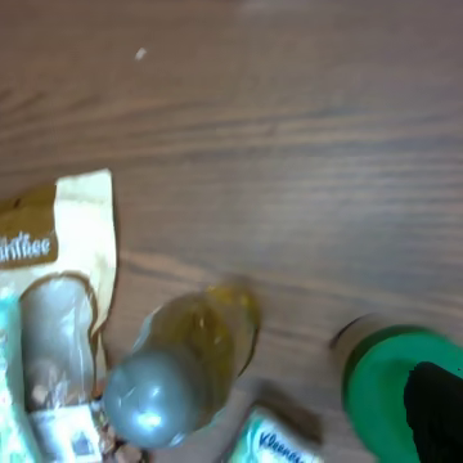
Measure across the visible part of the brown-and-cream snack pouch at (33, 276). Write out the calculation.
Real span ≈ 16.2 cm
Edge pixels: (19, 194), (57, 407)
Span in pixels = √((57 - 19)² + (407 - 194)²) = 216 px
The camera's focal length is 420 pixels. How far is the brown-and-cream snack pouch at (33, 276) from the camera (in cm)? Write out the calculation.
Depth = focal length × real span / span in pixels = 420 × 16.2 / 216 = 31.5 cm
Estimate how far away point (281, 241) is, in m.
0.289
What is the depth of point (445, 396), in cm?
8.0
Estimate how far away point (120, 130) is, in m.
0.322
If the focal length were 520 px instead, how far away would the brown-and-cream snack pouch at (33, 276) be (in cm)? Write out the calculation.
Depth = focal length × real span / span in pixels = 520 × 16.2 / 216 = 39.0 cm
